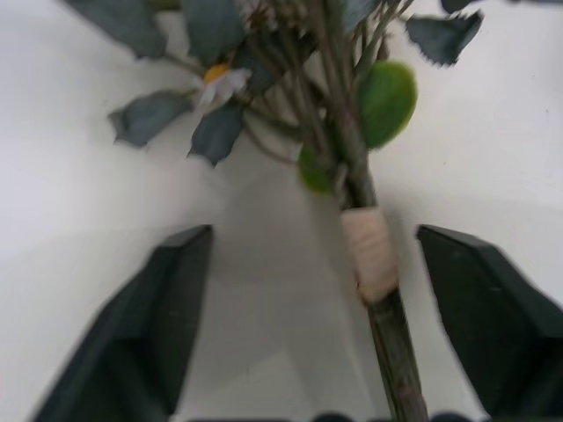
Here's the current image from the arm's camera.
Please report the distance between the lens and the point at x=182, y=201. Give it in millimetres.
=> Approx. 107 mm
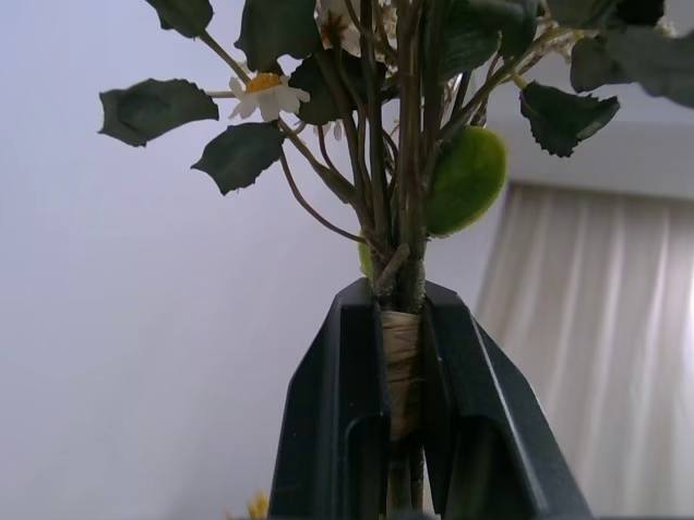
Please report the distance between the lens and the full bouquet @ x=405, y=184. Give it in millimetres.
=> Approx. 92 mm
